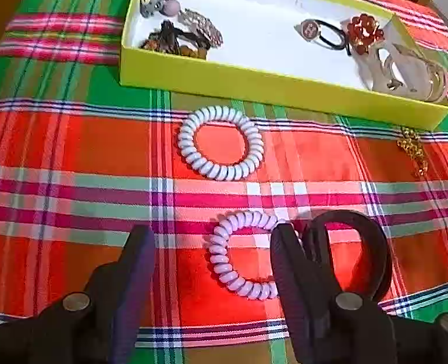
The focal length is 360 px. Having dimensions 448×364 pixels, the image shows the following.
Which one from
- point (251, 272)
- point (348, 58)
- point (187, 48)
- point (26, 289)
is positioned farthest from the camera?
point (348, 58)

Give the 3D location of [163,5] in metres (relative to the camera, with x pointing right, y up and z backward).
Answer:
(-0.052, 0.150, -0.277)

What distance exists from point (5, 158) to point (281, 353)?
18.8 centimetres

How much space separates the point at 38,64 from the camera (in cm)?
22.7

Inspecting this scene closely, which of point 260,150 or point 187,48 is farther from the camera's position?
point 187,48

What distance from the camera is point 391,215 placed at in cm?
23.0

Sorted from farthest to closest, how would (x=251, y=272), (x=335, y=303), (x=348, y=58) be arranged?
(x=348, y=58), (x=251, y=272), (x=335, y=303)

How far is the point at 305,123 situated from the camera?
10.03 inches

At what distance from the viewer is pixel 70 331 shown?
68mm

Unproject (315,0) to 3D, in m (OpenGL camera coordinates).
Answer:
(0.098, 0.189, -0.335)

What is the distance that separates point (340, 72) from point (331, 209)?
0.144m

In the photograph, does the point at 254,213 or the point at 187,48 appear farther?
the point at 187,48

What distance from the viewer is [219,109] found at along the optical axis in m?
0.230

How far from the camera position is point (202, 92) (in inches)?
9.64

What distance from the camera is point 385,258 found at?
198 mm

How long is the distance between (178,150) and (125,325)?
14.9cm

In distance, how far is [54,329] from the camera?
0.068 meters

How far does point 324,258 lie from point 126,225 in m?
0.108

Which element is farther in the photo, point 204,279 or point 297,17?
point 297,17

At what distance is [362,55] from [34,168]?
0.310 meters

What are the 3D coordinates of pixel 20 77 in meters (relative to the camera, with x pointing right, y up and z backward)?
(-0.144, 0.070, -0.216)

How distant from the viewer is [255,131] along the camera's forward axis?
0.758 feet

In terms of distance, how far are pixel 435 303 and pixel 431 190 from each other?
0.096 m
